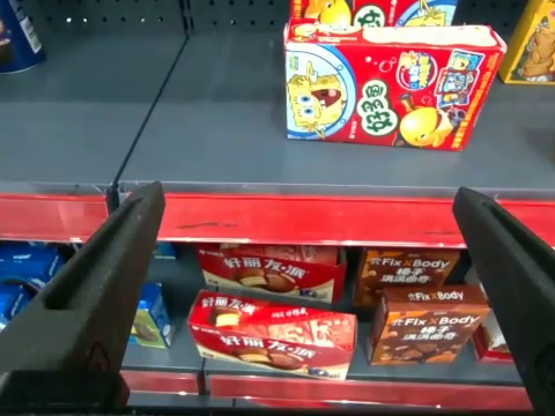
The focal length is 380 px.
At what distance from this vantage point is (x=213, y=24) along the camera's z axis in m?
0.497

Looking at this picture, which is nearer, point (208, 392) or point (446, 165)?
point (446, 165)

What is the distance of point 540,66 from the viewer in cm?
41.2

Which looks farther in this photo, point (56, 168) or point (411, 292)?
point (411, 292)

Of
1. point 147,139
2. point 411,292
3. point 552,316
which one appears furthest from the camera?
point 411,292

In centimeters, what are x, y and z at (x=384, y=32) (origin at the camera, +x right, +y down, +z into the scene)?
(8.2, -13.6, 28.9)

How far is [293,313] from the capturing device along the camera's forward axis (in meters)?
0.643

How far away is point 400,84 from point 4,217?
355 mm

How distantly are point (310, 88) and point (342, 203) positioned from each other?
0.324 feet

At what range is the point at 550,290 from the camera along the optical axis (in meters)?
0.079

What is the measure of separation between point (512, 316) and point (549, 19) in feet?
1.411

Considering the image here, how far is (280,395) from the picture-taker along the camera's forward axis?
2.444 ft

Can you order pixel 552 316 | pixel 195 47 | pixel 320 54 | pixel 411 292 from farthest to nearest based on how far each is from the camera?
pixel 411 292
pixel 195 47
pixel 320 54
pixel 552 316

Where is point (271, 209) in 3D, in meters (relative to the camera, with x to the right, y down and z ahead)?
(-0.006, 0.001, 0.318)

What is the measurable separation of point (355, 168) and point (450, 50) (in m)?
0.113

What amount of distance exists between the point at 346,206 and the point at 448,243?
9.8 centimetres

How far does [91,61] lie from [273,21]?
0.232m

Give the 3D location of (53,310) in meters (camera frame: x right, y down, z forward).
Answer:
(-0.045, 0.020, 0.076)

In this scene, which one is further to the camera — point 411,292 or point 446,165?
point 411,292

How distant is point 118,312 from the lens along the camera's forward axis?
0.086 metres

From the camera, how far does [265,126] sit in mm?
355

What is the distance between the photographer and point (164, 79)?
0.412m

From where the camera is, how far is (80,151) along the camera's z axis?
1.093ft
